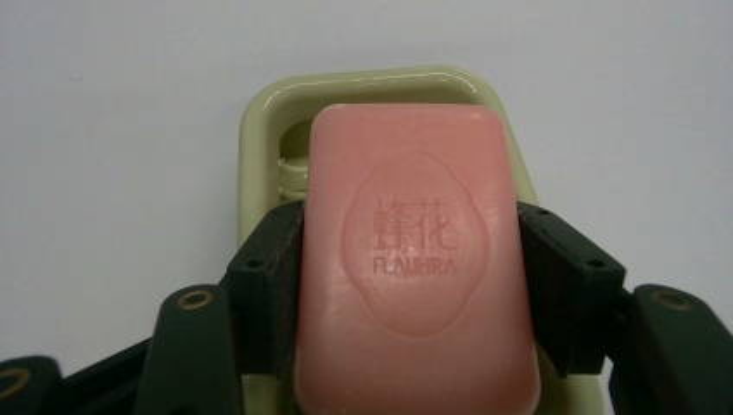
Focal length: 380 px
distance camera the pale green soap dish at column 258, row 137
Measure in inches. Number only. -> 4.5
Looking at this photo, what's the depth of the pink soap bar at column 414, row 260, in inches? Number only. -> 3.1
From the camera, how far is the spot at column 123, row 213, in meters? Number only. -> 0.136
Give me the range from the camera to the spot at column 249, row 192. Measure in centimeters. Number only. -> 10.7
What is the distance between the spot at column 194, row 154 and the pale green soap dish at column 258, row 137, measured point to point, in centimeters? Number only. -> 4.7
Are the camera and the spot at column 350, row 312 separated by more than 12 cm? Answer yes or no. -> No
